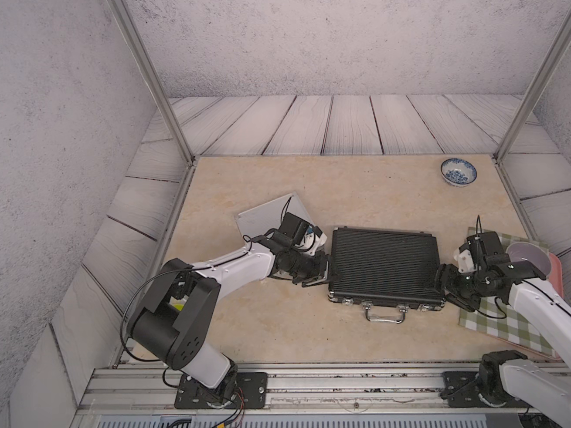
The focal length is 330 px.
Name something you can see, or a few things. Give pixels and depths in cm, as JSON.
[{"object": "aluminium base rail", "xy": [250, 392], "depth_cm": 74.0}, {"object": "blue white porcelain bowl", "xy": [460, 173], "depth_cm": 115.7}]
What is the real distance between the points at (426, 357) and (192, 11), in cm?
106.2
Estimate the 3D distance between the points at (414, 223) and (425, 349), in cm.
37.2
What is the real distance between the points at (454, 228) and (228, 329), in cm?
71.6
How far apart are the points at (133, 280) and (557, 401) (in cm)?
99.0
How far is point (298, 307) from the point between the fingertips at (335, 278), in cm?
13.0
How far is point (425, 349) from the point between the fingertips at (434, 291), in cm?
14.1
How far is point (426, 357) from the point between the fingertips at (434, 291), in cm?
15.5
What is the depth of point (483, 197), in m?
1.112
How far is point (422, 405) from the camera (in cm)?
73.6
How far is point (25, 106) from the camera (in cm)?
59.0
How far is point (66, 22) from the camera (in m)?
0.690
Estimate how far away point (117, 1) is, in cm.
82.8
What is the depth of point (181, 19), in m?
0.891
